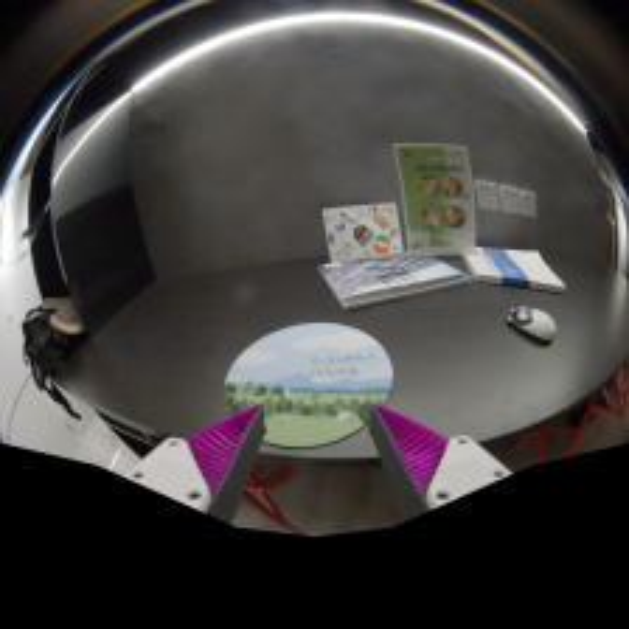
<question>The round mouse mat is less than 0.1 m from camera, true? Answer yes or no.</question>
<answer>No</answer>
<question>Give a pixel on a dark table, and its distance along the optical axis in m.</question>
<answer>(169, 338), 0.447 m</answer>
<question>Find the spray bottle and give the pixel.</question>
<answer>Not found</answer>
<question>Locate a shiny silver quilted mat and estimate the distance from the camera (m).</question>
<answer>Not in view</answer>
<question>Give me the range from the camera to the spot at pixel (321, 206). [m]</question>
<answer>0.660</answer>
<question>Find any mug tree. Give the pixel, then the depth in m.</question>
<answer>Not in the image</answer>
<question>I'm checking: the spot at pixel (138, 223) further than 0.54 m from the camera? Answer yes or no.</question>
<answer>Yes</answer>
